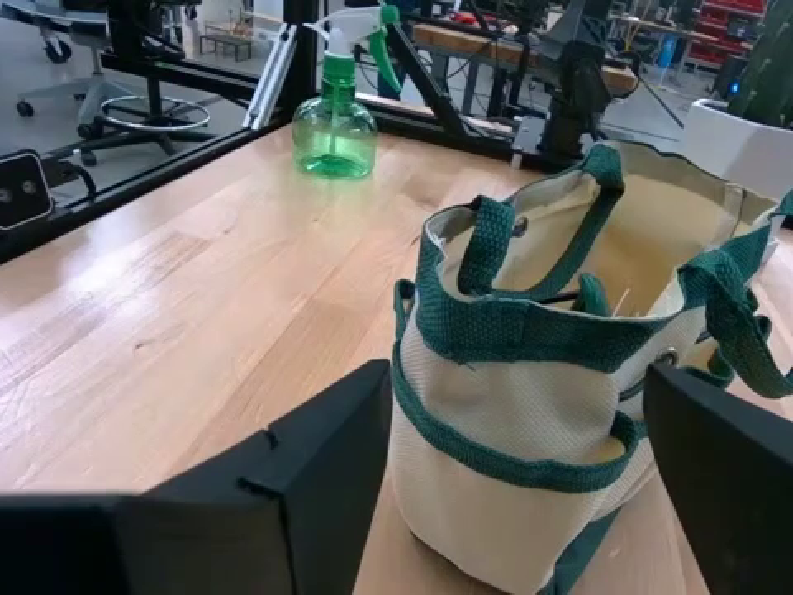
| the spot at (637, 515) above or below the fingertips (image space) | below |
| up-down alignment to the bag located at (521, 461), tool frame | down: 0.04 m |
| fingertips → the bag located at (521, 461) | 0.04 m |
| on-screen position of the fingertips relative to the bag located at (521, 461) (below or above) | above |
